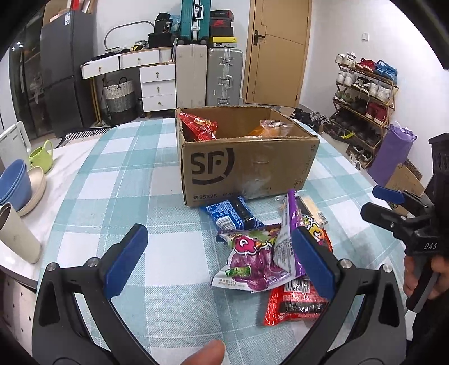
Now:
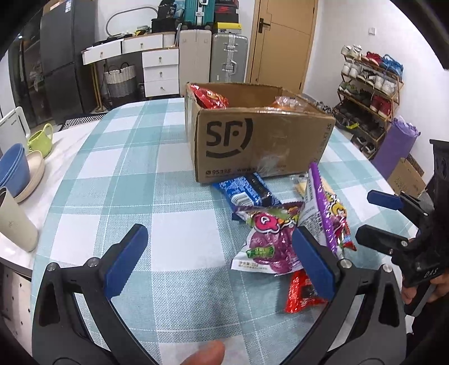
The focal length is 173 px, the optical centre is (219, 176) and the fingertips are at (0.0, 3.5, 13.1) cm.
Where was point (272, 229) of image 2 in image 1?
[249, 251]
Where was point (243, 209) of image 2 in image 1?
[226, 232]
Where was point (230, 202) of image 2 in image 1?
[216, 225]
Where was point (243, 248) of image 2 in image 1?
[224, 267]
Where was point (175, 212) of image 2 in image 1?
[166, 233]
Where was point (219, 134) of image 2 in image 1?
[203, 164]
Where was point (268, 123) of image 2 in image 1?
[250, 150]
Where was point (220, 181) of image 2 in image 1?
[206, 205]
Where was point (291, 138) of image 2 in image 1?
[274, 162]
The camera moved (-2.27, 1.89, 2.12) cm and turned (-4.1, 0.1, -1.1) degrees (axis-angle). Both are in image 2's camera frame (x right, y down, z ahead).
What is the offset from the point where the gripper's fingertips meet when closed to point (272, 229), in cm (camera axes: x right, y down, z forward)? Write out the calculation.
Match in image 1: (249, 251)
Lens distortion: too large to triangulate
Estimated depth: about 17.5 cm
Right of the camera: about 5.8 cm
Down from the camera: about 5.8 cm
From the fingertips = (right, down, depth) - fingertips = (5.8, 5.8, 17.5) - (0.0, 3.5, 13.1) = (5.8, 2.3, 4.4) cm
Would closing now pinch that exact spot? no
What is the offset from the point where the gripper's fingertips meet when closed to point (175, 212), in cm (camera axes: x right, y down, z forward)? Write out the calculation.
Match in image 1: (166, 233)
Lens distortion: small
Without the rotation = (166, 233) rotated by (4.1, -0.1, 1.1) degrees = (166, 219)
Shift in x = 166 - 175 = -9 px, too small to triangulate
Estimated depth: about 24.1 cm
Right of the camera: about -6.3 cm
Down from the camera: about 5.3 cm
From the fingertips = (right, down, depth) - fingertips = (-6.3, 5.3, 24.1) - (0.0, 3.5, 13.1) = (-6.3, 1.8, 11.0) cm
Would closing now pinch that exact spot? no
